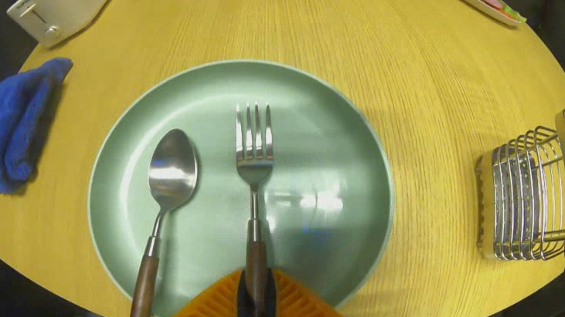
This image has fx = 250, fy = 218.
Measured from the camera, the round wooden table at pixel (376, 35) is 0.217 metres away.
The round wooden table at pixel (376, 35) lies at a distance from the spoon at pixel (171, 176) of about 0.248 metres.
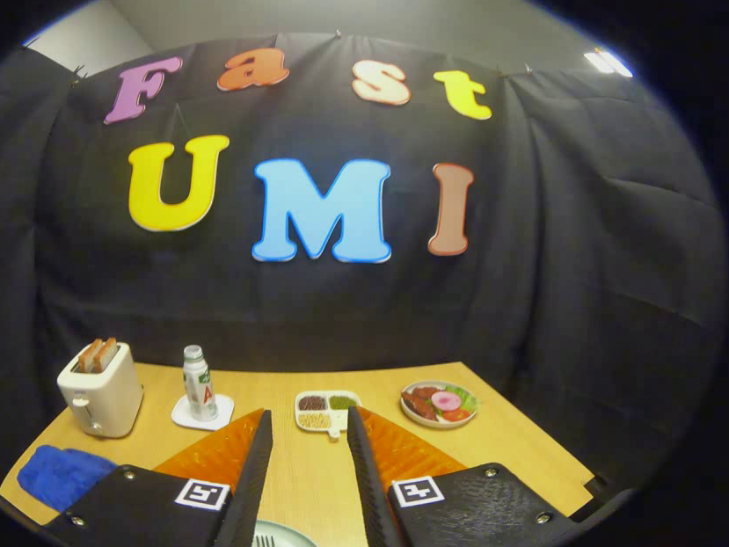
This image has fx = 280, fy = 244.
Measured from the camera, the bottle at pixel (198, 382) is 0.393 metres away.
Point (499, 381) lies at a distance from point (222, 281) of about 0.964 metres.
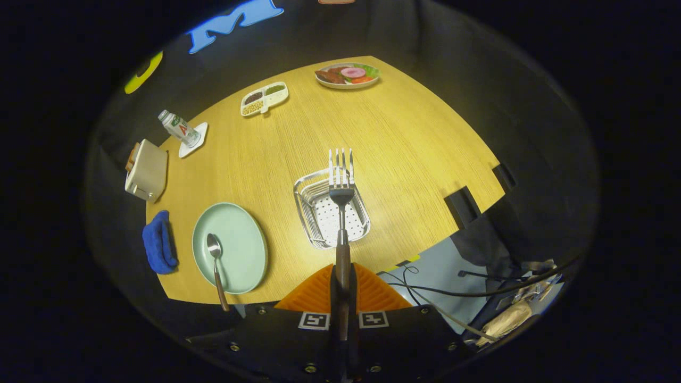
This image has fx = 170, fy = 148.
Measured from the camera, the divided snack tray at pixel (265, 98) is 0.412 metres away.
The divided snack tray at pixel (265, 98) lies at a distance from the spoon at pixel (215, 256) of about 0.519 metres.
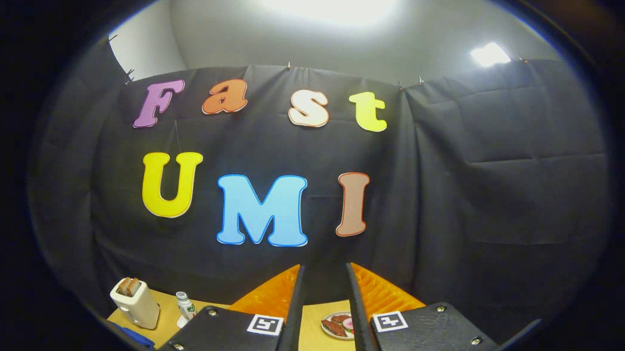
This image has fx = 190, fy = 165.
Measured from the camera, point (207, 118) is 0.670 metres away.
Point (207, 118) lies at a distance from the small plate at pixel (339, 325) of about 1.040 metres.
